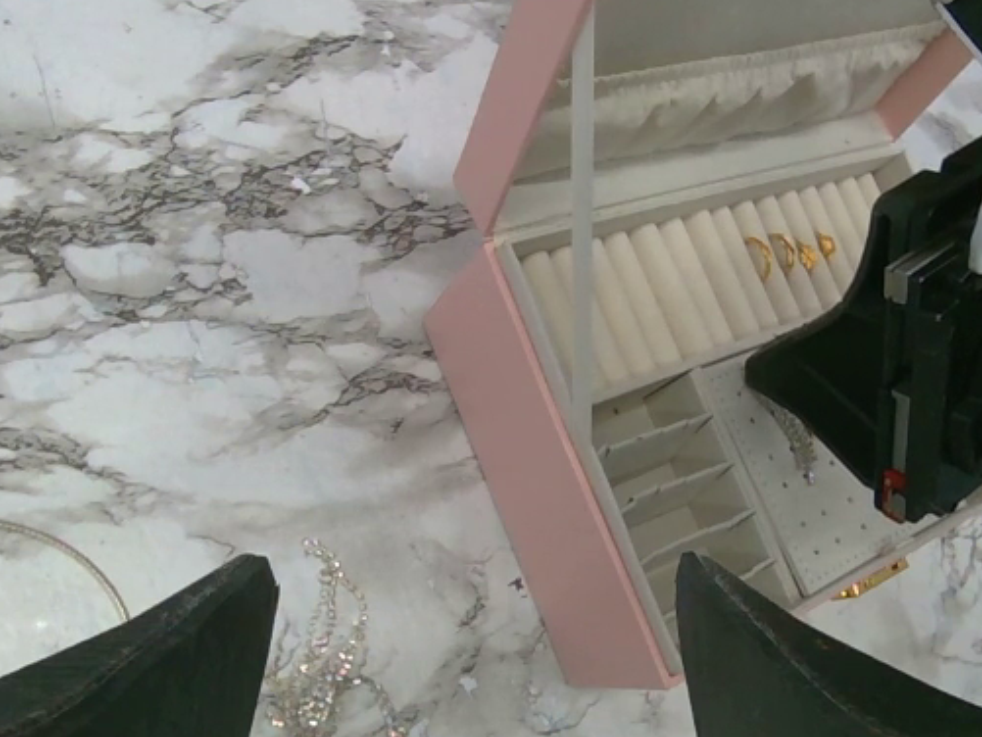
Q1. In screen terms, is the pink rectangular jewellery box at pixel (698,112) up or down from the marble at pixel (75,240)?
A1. Up

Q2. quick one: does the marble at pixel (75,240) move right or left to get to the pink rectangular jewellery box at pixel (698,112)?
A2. Right

